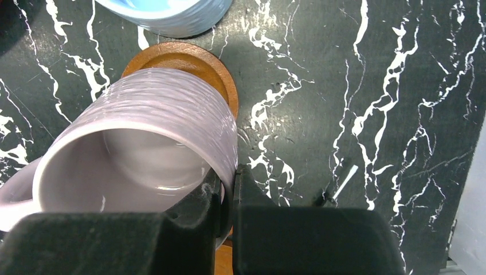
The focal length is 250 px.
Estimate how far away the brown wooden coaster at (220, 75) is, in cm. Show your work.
Actual span ≈ 9.0 cm
Edge pixels: (138, 53), (236, 89)
Span in pixels = sqrt((236 - 138)^2 + (89 - 53)^2) = 104 px
Distance = focal length * actual span / span in pixels = 250 * 9.0 / 104 = 21.6 cm
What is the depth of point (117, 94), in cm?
11.9
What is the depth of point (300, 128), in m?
0.257
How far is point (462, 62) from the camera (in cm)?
24.3
